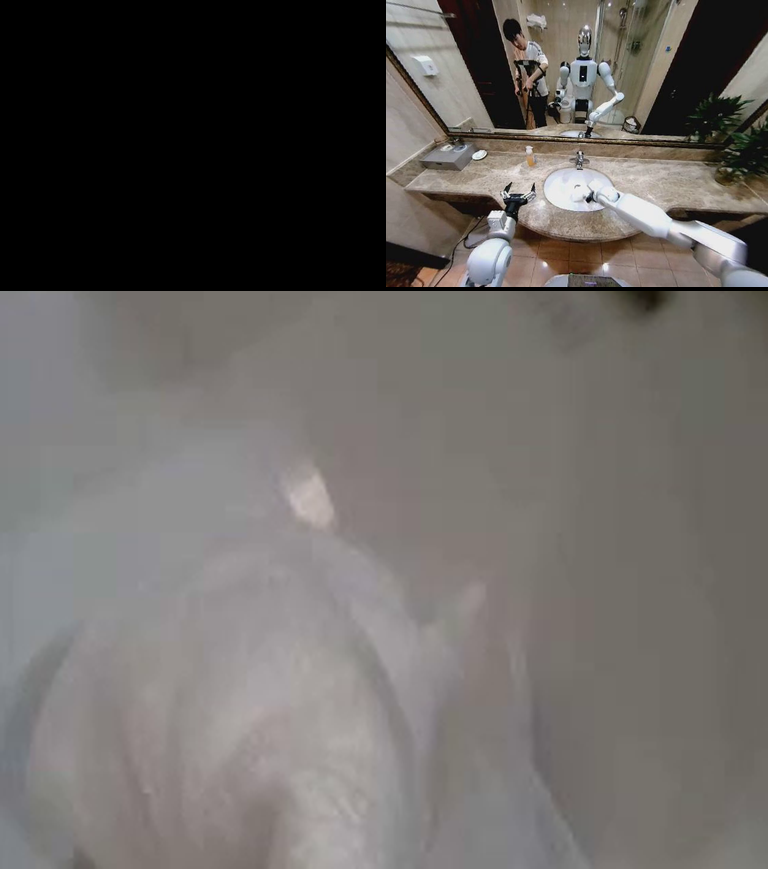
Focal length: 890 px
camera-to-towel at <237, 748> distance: 7.4 inches
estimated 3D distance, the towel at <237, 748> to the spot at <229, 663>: 0.6 inches
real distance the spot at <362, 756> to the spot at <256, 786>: 0.9 inches
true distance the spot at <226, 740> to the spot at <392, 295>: 5.3 inches
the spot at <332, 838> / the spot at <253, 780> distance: 0.9 inches
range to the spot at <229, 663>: 7.6 inches
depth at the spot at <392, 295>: 11.0 inches
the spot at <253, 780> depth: 7.3 inches
